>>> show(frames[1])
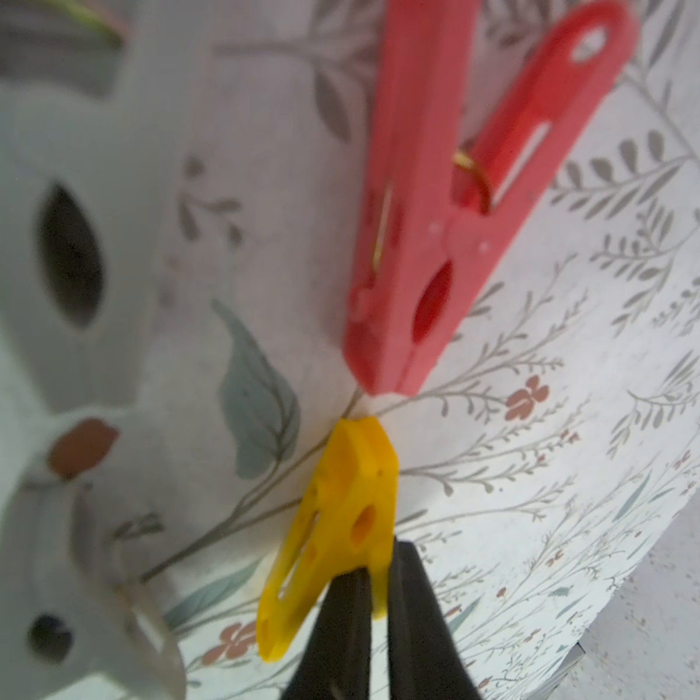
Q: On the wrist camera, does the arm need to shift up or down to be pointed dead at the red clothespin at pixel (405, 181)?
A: up
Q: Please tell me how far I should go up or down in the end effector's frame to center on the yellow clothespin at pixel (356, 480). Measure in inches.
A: 1.5 up
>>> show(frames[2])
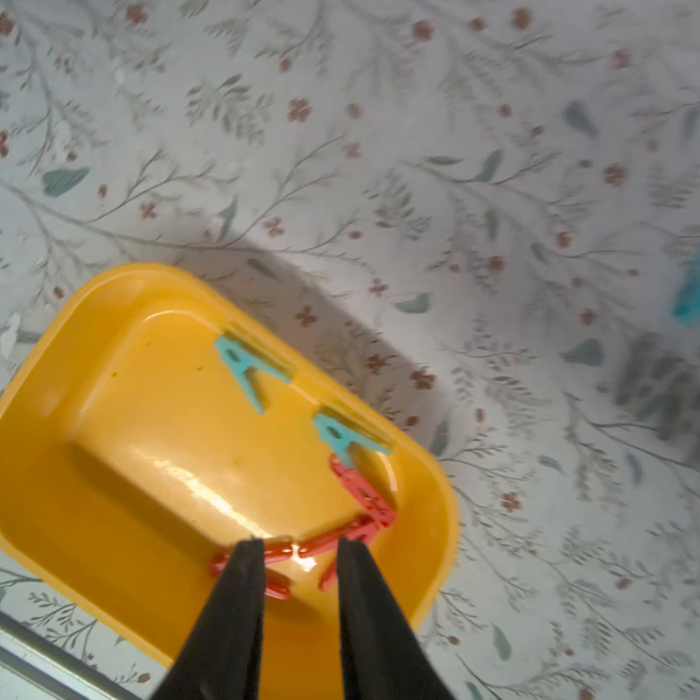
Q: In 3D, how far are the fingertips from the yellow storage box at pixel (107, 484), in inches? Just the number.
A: 8.6
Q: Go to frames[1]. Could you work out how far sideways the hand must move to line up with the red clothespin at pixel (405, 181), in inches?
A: 0.1 right
